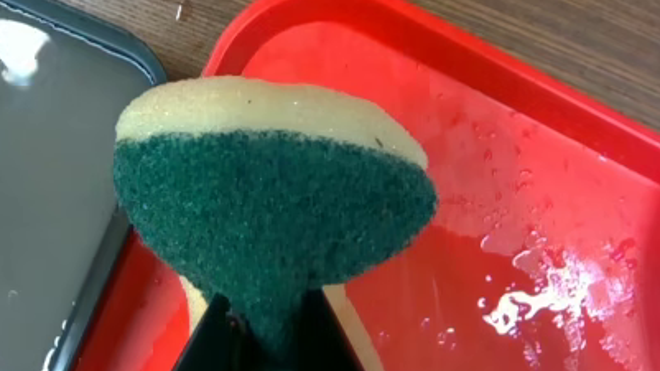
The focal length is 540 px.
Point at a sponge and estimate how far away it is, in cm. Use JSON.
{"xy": [277, 193], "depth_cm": 8.3}
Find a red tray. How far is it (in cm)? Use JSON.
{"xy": [540, 314], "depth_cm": 23.1}
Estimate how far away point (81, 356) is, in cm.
20.2
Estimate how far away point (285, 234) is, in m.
0.08
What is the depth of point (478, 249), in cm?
22.5
